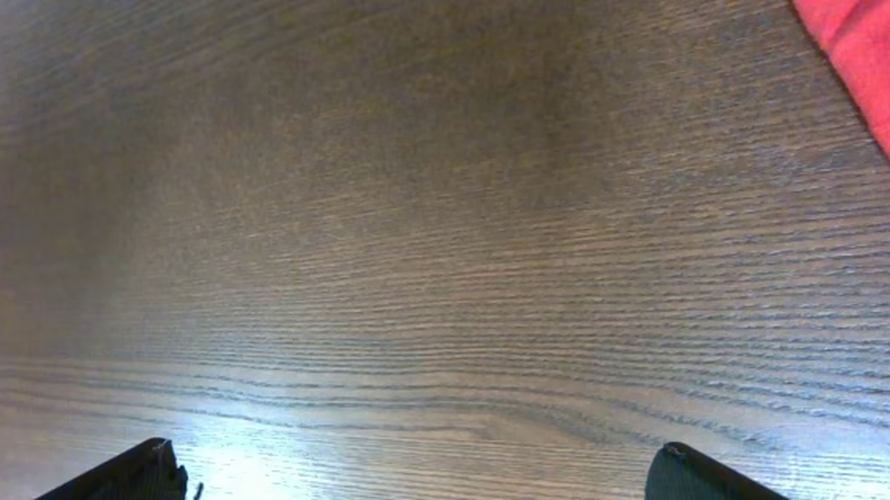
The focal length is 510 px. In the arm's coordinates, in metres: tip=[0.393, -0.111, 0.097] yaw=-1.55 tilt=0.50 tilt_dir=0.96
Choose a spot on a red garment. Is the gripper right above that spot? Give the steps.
Red garment: pixel (865, 30)
Where the gripper would land: (529, 336)
Gap right in the image ≈ 0.087 m
Gap up in the image ≈ 0.095 m
Image right, in the arm's axes = (cos(yaw), sin(yaw)) = (cos(-1.55), sin(-1.55)) = (0.021, -1.000)
Image up, in the arm's axes = (-sin(yaw), cos(yaw)) = (1.000, 0.021)
Move = gap right * image right + gap up * image up = 0.087 * (0.021, -1.000) + 0.095 * (1.000, 0.021) = (0.097, -0.085) m
New position = tip + move = (0.393, -0.111) + (0.097, -0.085) = (0.490, -0.196) m
Distance to move = sqrt(0.097^2 + (-0.085)^2) = 0.129 m
Lined up (within 0.02 m)? 0.129 >= 0.02, so no
